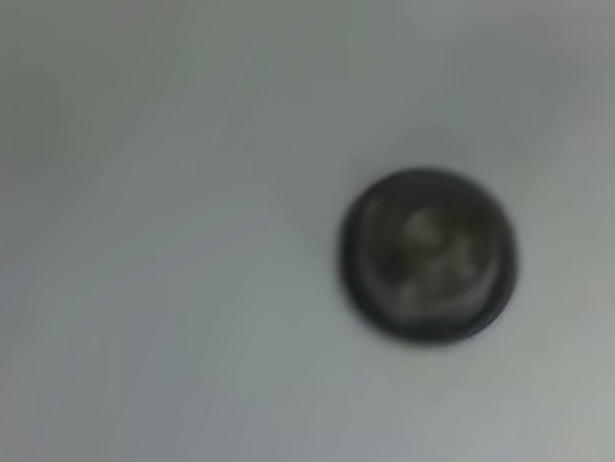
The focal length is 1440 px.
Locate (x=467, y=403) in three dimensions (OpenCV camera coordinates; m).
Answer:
(0.030, 0.033, 0.273)

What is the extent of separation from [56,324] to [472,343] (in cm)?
8.2

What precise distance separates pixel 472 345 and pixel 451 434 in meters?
0.018

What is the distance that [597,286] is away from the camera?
273 millimetres

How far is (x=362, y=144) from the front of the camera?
29.3 cm

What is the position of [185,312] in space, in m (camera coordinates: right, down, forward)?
(-0.024, 0.016, 0.286)

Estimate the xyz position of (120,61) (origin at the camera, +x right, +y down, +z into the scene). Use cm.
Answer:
(-3.8, -3.5, 29.6)

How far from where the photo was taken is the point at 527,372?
0.894ft

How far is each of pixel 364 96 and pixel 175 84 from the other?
3.9cm

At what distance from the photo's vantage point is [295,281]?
11.33 inches

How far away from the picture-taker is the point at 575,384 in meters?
0.269

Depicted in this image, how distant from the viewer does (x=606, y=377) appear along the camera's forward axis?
26.8 centimetres

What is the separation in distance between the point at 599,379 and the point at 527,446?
0.060 feet

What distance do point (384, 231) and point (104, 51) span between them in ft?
0.226

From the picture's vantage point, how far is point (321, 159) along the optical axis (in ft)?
0.959

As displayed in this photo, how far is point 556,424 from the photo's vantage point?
0.269m

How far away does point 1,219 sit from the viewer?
0.952 feet

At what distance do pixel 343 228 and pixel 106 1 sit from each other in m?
0.069
